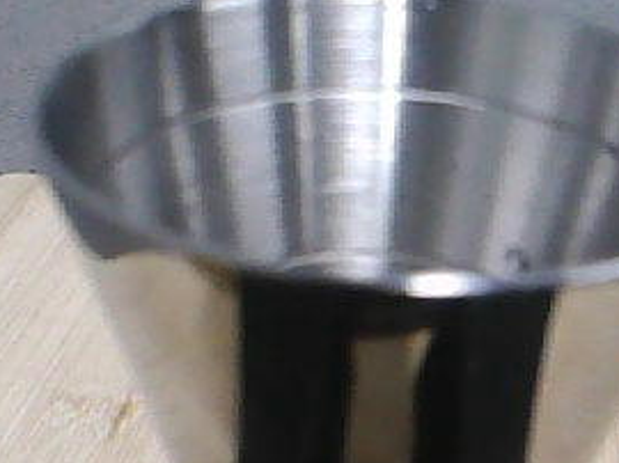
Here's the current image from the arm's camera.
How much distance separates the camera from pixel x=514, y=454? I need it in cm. 6.6 centimeters
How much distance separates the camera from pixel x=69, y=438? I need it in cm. 23.5 centimeters
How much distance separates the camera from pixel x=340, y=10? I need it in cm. 9.5 centimeters
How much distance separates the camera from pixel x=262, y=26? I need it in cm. 9.3 centimeters
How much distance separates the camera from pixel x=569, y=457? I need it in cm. 7.1 centimeters
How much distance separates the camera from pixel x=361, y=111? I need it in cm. 9.7 centimeters
